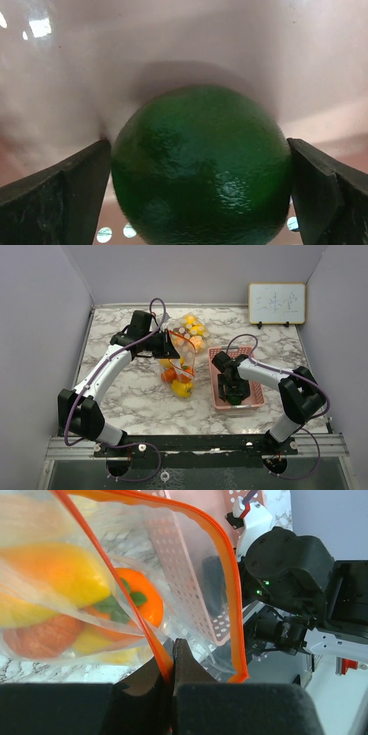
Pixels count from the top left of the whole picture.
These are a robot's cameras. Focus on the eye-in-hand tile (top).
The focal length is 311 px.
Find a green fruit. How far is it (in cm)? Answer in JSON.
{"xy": [202, 172], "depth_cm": 10.5}
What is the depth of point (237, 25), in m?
0.117
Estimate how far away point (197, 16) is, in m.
0.111
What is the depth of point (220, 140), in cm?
10.7
